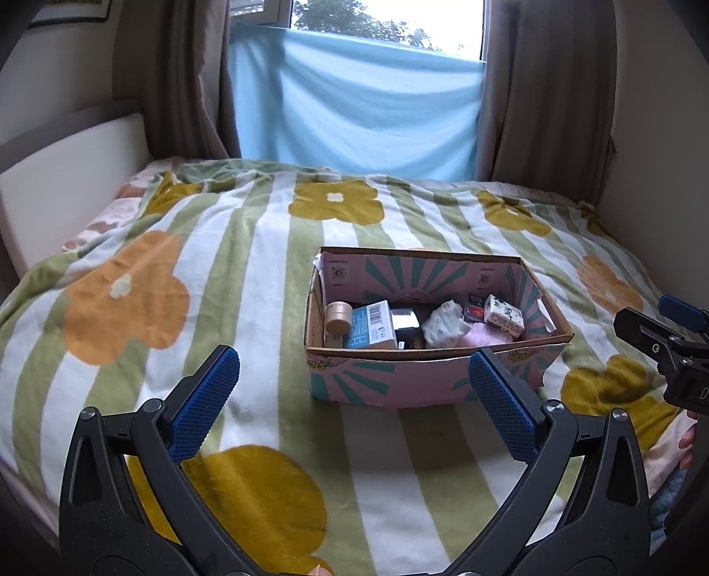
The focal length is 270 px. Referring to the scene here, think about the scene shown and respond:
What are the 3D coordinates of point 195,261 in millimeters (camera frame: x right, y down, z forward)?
(-255, -22, 379)

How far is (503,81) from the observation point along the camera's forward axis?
2.593 feet

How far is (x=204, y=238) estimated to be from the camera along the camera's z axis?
1.380ft

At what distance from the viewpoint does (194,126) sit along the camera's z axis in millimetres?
677

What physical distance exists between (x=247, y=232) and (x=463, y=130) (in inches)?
38.83

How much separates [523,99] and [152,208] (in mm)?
1304

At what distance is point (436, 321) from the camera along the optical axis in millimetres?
357

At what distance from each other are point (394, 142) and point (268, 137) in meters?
0.486

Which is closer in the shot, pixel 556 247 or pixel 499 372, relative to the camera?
pixel 499 372

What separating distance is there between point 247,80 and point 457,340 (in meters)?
1.034

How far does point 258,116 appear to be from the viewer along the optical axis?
83.7cm

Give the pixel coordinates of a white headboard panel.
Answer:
[67,186]

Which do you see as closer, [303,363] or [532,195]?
[303,363]

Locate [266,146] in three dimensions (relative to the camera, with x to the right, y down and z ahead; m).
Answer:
(-0.335, -0.478, 0.905)

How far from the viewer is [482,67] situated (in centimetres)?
80.9

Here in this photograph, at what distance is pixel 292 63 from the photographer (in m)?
0.751

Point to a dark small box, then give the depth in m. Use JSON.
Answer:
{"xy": [406, 320], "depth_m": 0.360}

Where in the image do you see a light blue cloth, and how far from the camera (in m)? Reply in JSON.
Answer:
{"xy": [355, 102], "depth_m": 0.879}

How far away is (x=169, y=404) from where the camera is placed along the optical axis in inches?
2.59

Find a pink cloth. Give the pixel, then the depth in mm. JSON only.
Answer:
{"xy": [485, 338], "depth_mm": 334}

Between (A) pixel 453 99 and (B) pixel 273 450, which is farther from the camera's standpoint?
(A) pixel 453 99

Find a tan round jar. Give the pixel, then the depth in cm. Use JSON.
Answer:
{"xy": [337, 317], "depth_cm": 31.9}

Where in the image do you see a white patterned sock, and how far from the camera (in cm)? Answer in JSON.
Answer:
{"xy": [446, 324], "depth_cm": 34.5}
